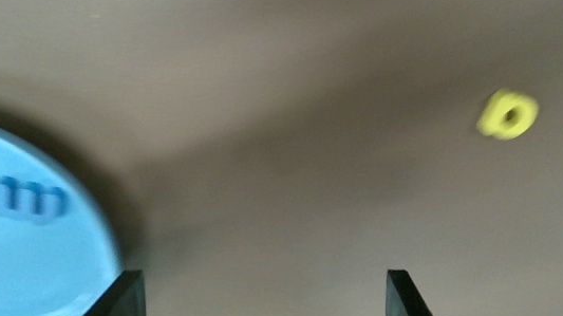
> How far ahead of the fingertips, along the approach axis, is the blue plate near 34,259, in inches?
3.8 inches.
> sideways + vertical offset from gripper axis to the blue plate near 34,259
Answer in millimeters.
Aligning the claw with the blue plate near 34,259 in the gripper frame takes 158 millimeters to the left and 35 millimeters down.
